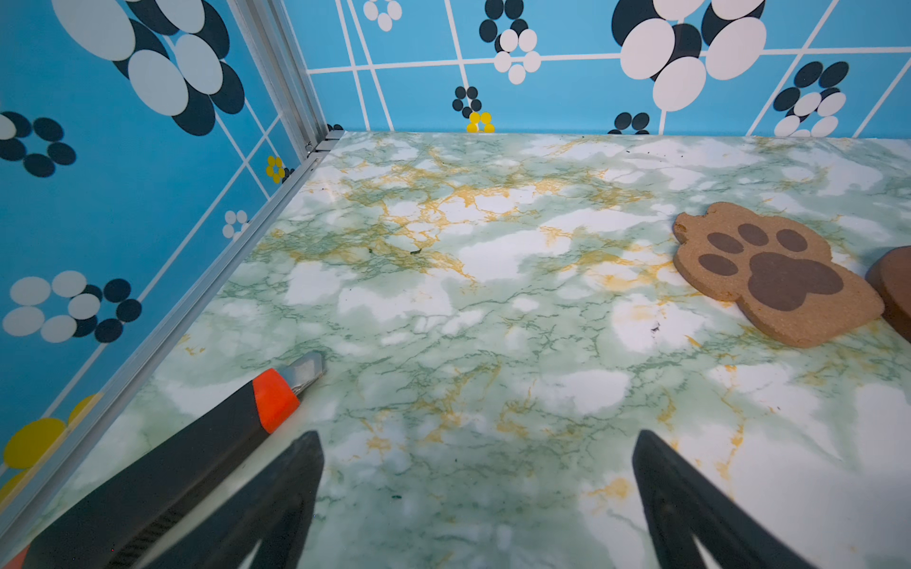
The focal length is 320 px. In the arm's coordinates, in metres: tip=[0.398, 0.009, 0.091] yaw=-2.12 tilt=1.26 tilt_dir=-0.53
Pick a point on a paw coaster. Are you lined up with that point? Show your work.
Paw coaster: at (751, 259)
Where the gripper would land if lowered vertically: (480, 509)
Offset right in the image ≈ 0.199 m
Offset up in the image ≈ 0.134 m
Image right, in the arm's axes = (cos(yaw), sin(yaw)) = (cos(-2.12), sin(-2.12)) = (-0.522, -0.853)
Image up, in the arm's axes = (-sin(yaw), cos(yaw)) = (0.853, -0.522)
Move = offset right * image right + offset up * image up = 0.199 * (-0.522, -0.853) + 0.134 * (0.853, -0.522) = (0.010, -0.240) m
Target = tip + move = (0.398, 0.009) + (0.010, -0.240) = (0.408, -0.231) m
Length of the move = sqrt(0.010^2 + (-0.240)^2) = 0.240 m
Lined up (within 0.02 m)? 0.240 >= 0.02, so no
